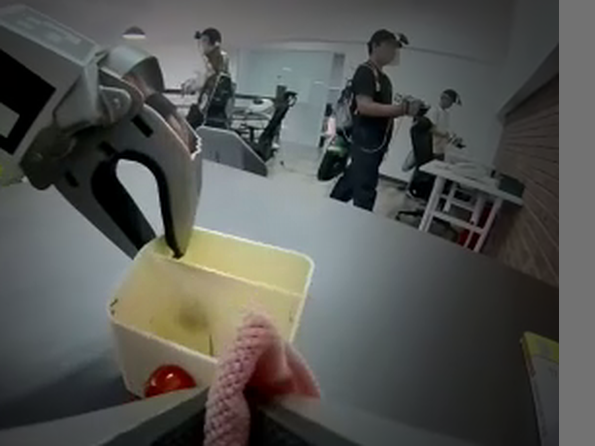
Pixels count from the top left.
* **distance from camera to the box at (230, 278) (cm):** 20.7
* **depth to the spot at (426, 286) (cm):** 43.3
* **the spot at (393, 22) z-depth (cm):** 422.5
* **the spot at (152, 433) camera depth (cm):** 5.8
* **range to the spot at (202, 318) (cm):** 21.9
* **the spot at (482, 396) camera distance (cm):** 24.4
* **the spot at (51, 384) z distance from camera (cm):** 17.3
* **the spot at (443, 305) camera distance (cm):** 38.8
